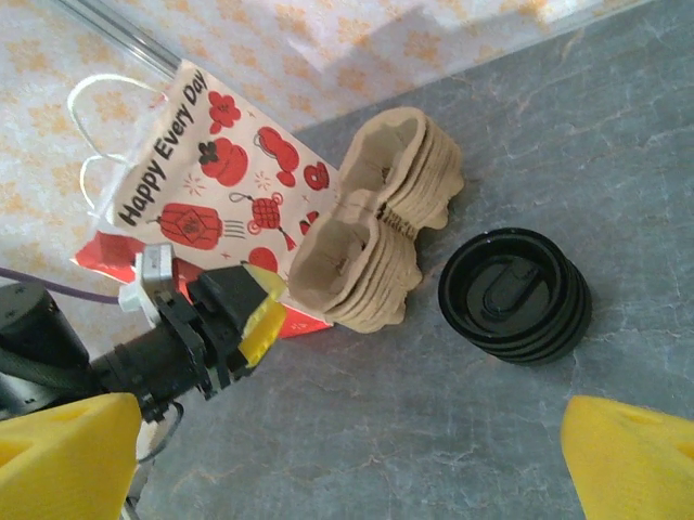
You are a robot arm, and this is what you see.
width across the lids:
4.1 inches
the bag z distance from camera:
16.8 inches
the lids z distance from camera:
11.7 inches
